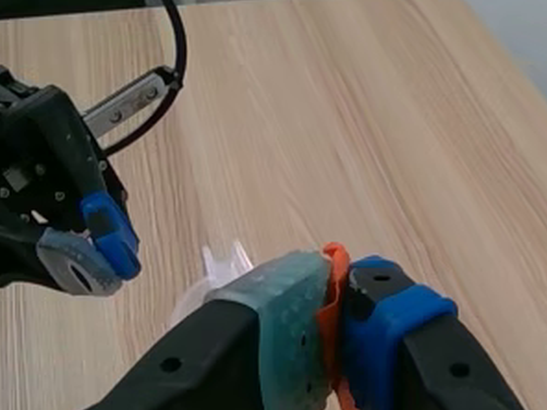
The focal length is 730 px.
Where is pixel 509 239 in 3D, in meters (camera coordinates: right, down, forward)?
(0.210, 0.030, 0.626)

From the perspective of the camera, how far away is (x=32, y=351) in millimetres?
563

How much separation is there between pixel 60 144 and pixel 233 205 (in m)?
0.37

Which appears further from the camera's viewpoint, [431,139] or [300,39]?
[300,39]

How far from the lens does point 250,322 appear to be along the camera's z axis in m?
0.10

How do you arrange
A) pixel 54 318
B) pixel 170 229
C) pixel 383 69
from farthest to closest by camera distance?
pixel 383 69 → pixel 170 229 → pixel 54 318

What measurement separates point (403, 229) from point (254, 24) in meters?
0.38

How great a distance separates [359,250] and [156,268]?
16.9cm

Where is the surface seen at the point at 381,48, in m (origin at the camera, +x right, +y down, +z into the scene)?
(0.128, -0.183, 0.859)

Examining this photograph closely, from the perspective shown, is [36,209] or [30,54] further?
[30,54]

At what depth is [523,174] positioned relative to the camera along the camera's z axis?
0.69 m

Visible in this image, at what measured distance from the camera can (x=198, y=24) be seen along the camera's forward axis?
35.36 inches

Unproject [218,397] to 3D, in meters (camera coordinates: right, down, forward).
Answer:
(-0.007, 0.024, 0.091)

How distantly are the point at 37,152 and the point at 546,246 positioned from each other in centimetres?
45.1

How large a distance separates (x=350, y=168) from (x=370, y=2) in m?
0.33

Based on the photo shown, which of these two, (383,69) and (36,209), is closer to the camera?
(36,209)

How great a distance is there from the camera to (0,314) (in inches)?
23.25

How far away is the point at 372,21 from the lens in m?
0.91

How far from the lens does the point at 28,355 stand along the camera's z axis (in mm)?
560

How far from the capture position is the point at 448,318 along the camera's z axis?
99 millimetres

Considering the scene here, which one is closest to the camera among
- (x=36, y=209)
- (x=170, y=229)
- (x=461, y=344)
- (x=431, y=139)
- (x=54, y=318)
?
(x=461, y=344)

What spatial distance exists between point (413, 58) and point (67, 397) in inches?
21.08

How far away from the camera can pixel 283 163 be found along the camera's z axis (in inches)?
27.95
